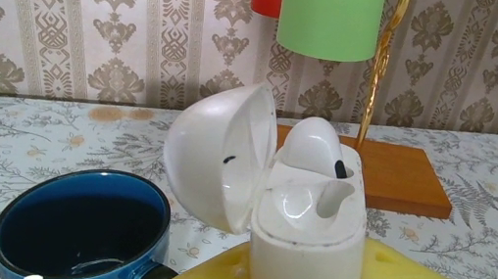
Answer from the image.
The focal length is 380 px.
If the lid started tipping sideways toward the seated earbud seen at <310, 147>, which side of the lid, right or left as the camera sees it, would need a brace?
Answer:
Right.
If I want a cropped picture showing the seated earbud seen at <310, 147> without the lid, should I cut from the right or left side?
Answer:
Left.
